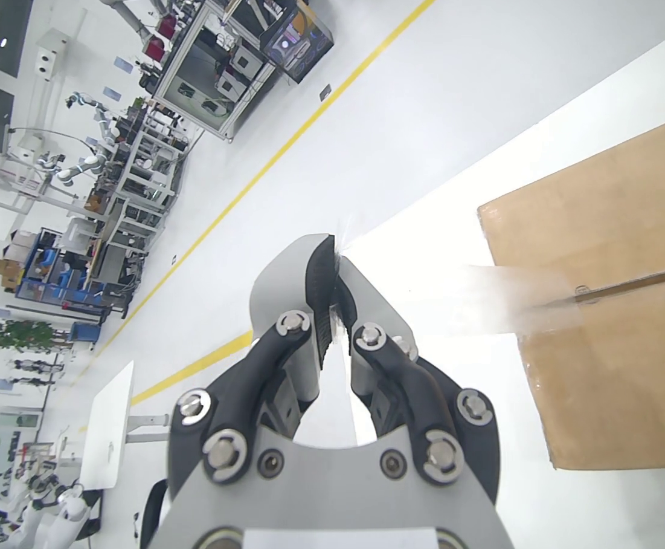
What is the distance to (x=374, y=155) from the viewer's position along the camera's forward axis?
1587mm

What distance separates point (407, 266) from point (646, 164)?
32.2 centimetres

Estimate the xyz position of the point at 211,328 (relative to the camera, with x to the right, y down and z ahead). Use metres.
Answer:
(-0.957, 0.424, 2.302)

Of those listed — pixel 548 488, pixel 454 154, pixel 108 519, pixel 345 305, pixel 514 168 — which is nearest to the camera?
pixel 345 305

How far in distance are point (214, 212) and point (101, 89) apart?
3961mm

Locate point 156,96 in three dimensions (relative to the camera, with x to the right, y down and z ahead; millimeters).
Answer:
(-1780, -1791, 2752)

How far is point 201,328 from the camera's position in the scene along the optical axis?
7.969 feet

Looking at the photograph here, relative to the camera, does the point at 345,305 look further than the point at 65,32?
No

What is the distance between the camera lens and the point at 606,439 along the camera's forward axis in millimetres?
197

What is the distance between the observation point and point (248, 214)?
241.6 cm

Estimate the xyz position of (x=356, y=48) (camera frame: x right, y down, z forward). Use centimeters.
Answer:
(17.7, -166.6, 200.5)

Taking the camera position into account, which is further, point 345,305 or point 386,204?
point 386,204

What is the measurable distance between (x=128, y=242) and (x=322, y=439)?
439.9 cm

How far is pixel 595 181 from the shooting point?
240mm

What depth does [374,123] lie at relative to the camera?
165.7cm

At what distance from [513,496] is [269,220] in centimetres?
206.6

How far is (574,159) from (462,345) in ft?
0.95

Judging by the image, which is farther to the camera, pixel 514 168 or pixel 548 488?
pixel 514 168

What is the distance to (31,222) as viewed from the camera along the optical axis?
402.0 centimetres

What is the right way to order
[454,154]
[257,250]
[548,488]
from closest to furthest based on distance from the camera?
[548,488], [454,154], [257,250]

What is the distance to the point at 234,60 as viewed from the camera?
2.60 m

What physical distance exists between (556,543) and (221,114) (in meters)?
3.72

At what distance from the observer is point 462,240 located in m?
0.44
